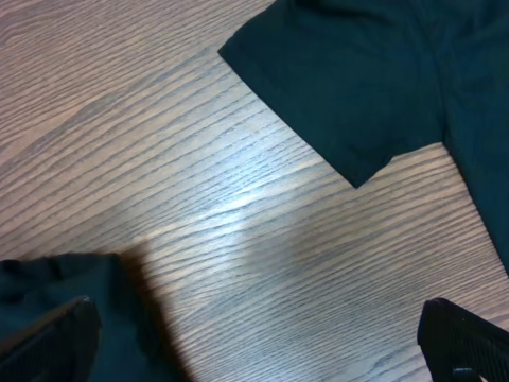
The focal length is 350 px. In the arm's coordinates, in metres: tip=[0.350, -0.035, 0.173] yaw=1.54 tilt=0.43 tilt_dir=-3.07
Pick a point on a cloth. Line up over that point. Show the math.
Cloth: pixel (13, 291)
Where the gripper would land: (270, 232)
Error right in the picture: about -0.202 m
Error up in the picture: about -0.047 m
Picture right, in the arm's axes = (cos(yaw), sin(yaw)) = (cos(1.54), sin(1.54)) = (0.031, 1.000)
Picture up, in the arm's axes = (-sin(yaw), cos(yaw)) = (-1.000, 0.031)
Move = error right * picture right + error up * picture up = -0.202 * (0.031, 1.000) + (-0.047) * (-1.000, 0.031) = (0.041, -0.203) m
Target = tip + move = (0.350, -0.035) + (0.041, -0.203) = (0.391, -0.238) m
Distance to move = sqrt(0.041^2 + (-0.203)^2) = 0.207 m
Lined up before moving (within 0.02 m)? 0.207 >= 0.02, so no
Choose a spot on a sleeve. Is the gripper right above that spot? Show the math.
Sleeve: pixel (331, 57)
Where the gripper would land: (270, 232)
Error right in the picture: about 0.047 m
Error up in the picture: about 0.140 m
Picture right, in the arm's axes = (cos(yaw), sin(yaw)) = (cos(1.54), sin(1.54)) = (0.031, 1.000)
Picture up, in the arm's axes = (-sin(yaw), cos(yaw)) = (-1.000, 0.031)
Move = error right * picture right + error up * picture up = 0.047 * (0.031, 1.000) + 0.140 * (-1.000, 0.031) = (-0.139, 0.051) m
Target = tip + move = (0.350, -0.035) + (-0.139, 0.051) = (0.211, 0.016) m
Distance to move = sqrt((-0.139)^2 + 0.051^2) = 0.148 m
Lined up (within 0.02 m)? 0.148 >= 0.02, so no
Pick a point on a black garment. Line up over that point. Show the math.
Black garment: pixel (390, 75)
Where the gripper would land: (270, 232)
Error right in the picture: about 0.093 m
Error up in the picture: about 0.125 m
Picture right, in the arm's axes = (cos(yaw), sin(yaw)) = (cos(1.54), sin(1.54)) = (0.031, 1.000)
Picture up, in the arm's axes = (-sin(yaw), cos(yaw)) = (-1.000, 0.031)
Move = error right * picture right + error up * picture up = 0.093 * (0.031, 1.000) + 0.125 * (-1.000, 0.031) = (-0.122, 0.097) m
Target = tip + move = (0.350, -0.035) + (-0.122, 0.097) = (0.228, 0.062) m
Distance to move = sqrt((-0.122)^2 + 0.097^2) = 0.156 m
Lined up before moving (within 0.02 m)? 0.156 >= 0.02, so no
